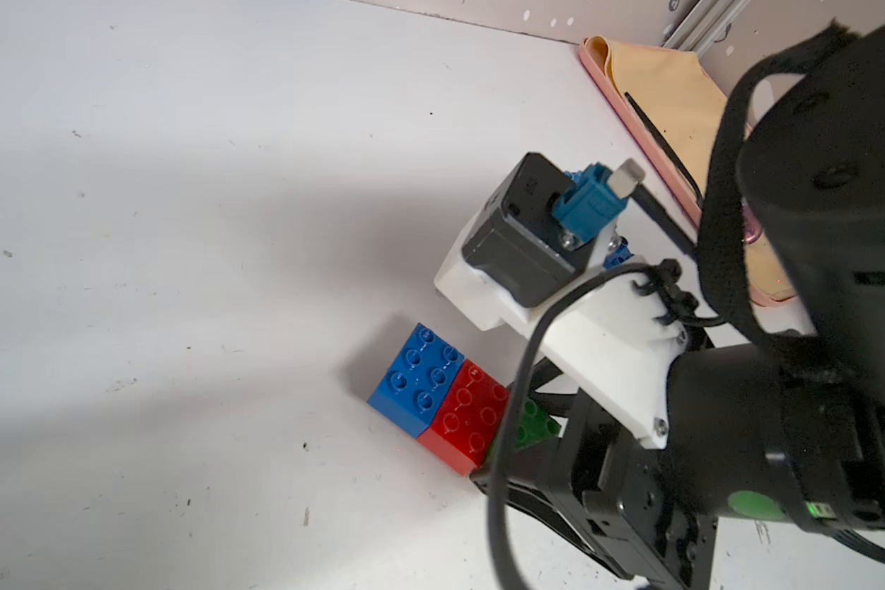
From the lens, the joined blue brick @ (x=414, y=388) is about 26.3 centimetres away.
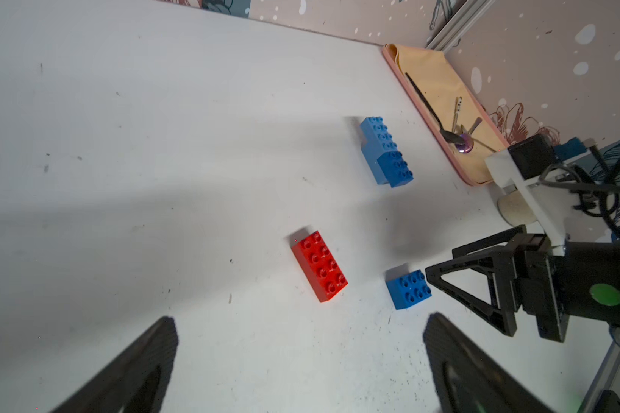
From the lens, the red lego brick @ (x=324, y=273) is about 27.3 centimetres away.
